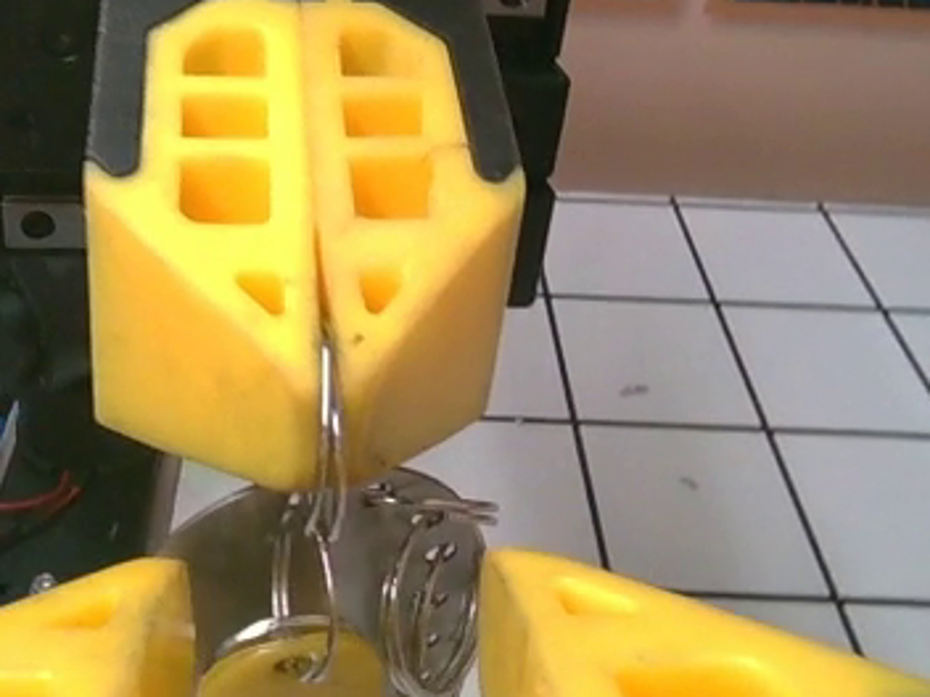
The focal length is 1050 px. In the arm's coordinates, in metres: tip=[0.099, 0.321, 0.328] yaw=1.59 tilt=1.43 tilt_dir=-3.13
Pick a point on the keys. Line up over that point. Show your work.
Keys: at (431, 674)
Where the gripper would land: below the image
Gap right in the image: about 0.014 m
Gap up in the image: about 0.018 m
Image right, in the arm's axes = (cos(yaw), sin(yaw)) = (cos(1.59), sin(1.59)) = (-0.019, 1.000)
Image up, in the arm's axes = (-sin(yaw), cos(yaw)) = (-1.000, -0.019)
Move = gap right * image right + gap up * image up = 0.014 * (-0.019, 1.000) + 0.018 * (-1.000, -0.019) = (-0.018, 0.014) m
New position = tip + move = (0.099, 0.321) + (-0.018, 0.014) = (0.081, 0.335) m
Distance to move = sqrt((-0.018)^2 + 0.014^2) = 0.023 m
Already lined up (within 0.02 m)? 0.023 >= 0.02, so no
